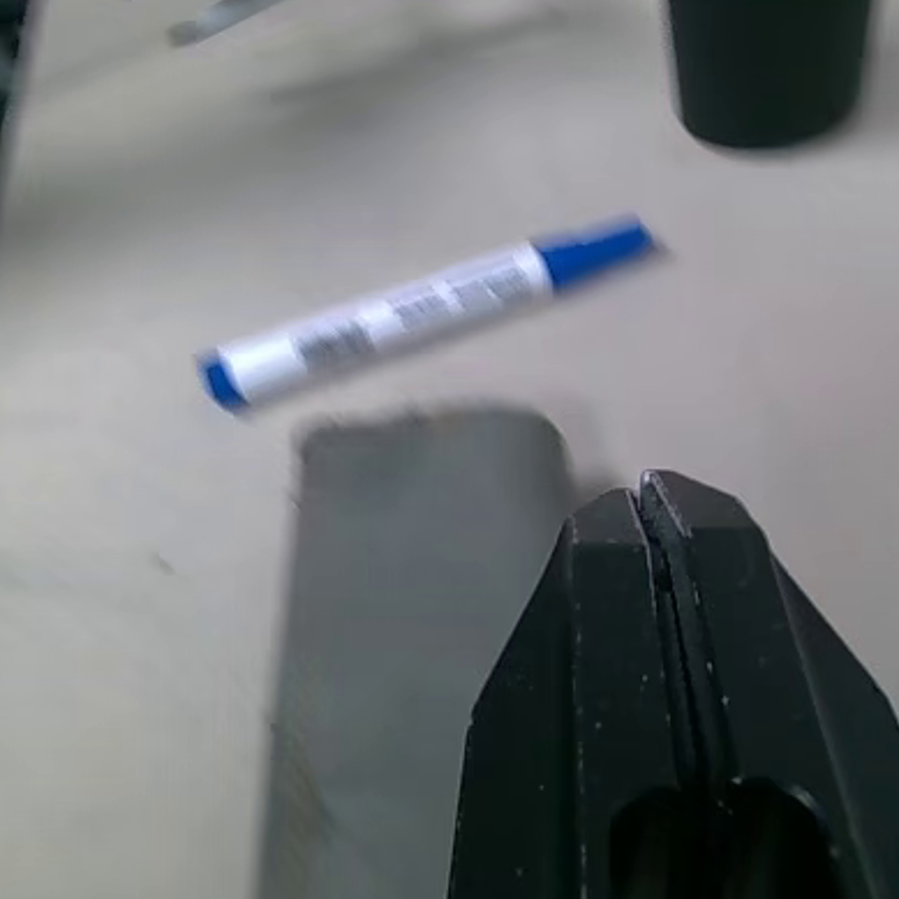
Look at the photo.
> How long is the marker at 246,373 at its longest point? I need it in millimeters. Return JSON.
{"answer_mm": 124}
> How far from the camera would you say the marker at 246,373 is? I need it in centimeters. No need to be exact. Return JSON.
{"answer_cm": 24}
